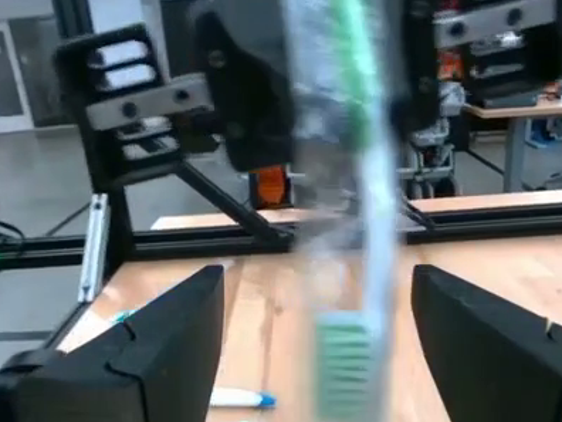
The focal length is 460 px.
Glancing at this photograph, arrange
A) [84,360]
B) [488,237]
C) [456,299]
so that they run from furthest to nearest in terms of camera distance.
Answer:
[488,237] > [456,299] > [84,360]

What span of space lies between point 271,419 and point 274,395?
0.03m

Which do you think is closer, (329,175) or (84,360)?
(84,360)

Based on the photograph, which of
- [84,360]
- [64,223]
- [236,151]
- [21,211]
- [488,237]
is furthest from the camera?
[21,211]

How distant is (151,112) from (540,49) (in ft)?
0.49

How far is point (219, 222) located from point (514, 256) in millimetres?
443

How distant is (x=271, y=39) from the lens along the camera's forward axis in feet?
0.44

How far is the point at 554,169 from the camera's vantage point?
285.7 centimetres

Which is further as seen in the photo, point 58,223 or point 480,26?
point 58,223

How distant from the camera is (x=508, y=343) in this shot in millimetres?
70

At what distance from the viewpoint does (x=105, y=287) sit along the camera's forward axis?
0.60 metres

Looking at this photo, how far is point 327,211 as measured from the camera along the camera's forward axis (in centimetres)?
9.5

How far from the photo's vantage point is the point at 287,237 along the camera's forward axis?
2.147 ft

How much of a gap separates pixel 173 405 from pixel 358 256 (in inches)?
1.72

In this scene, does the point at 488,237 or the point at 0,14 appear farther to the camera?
the point at 0,14

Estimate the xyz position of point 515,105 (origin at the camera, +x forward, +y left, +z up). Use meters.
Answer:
(2.040, -1.043, 0.467)

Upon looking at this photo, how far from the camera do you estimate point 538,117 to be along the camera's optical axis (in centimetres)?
205.4

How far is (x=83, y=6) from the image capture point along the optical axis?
56.4cm

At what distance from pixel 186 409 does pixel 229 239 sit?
60.0cm

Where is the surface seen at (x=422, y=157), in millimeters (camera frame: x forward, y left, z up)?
(2249, -688, 264)

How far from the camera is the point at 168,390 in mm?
68

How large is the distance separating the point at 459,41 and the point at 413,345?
1.114 feet

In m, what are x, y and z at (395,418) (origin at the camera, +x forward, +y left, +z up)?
(0.357, -0.088, -0.160)
